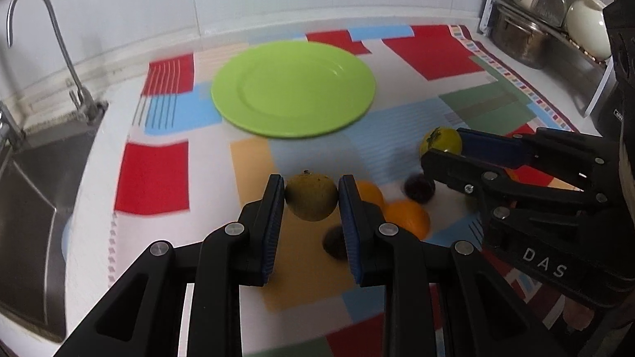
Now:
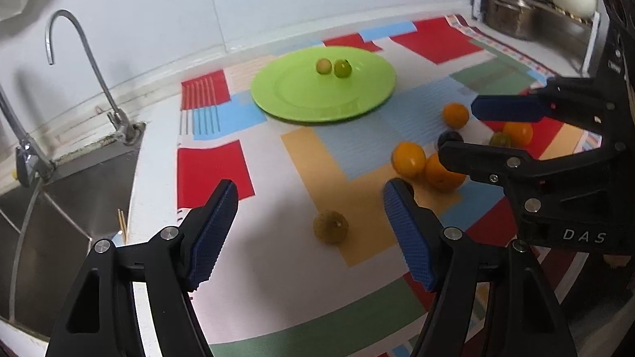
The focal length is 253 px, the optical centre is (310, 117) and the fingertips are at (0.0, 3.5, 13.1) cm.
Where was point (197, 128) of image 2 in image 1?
[151, 120]
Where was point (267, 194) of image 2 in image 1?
[200, 211]
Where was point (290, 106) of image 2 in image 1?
[248, 110]
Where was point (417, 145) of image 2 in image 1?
[380, 183]
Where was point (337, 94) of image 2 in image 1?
[304, 102]
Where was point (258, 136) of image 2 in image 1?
[208, 141]
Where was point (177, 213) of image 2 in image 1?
[112, 216]
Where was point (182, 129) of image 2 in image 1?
[136, 119]
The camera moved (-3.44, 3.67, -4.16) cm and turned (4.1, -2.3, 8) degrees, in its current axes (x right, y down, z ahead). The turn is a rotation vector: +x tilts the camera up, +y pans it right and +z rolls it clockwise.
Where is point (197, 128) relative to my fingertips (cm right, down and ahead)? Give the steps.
In image 1: (151, 120)
Lens distortion: too large to triangulate
Depth by eye ~ 33.1 cm
Right of the camera ~ -15.9 cm
Down from the camera ~ 1.5 cm
From the fingertips = (right, down, depth) - fingertips = (-15.9, 1.5, 33.1) - (0.0, 3.5, 13.1) = (-15.9, -2.0, 20.0) cm
Between the fingers? no
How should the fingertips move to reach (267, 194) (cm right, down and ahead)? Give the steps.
In image 1: (200, 211)
Lens distortion: too large to triangulate
Depth by eye ~ 24.1 cm
Right of the camera ~ -4.3 cm
Down from the camera ~ 7.6 cm
From the fingertips = (right, down, depth) - fingertips = (-4.3, 7.6, 24.1) - (0.0, 3.5, 13.1) = (-4.3, 4.1, 11.0) cm
Between the fingers? no
